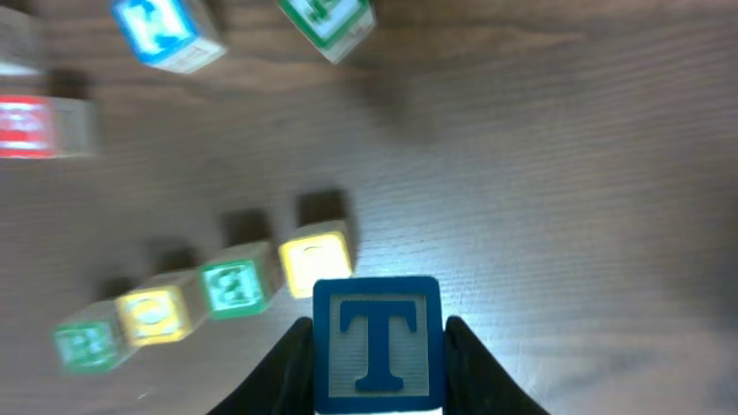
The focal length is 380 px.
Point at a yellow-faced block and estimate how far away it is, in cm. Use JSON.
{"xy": [316, 251], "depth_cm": 18.6}
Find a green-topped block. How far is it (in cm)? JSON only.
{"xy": [242, 278], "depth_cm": 18.9}
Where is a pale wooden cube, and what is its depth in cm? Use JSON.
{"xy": [163, 310], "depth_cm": 19.6}
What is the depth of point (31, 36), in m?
0.200
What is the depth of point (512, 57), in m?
0.185
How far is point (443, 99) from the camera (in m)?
0.192
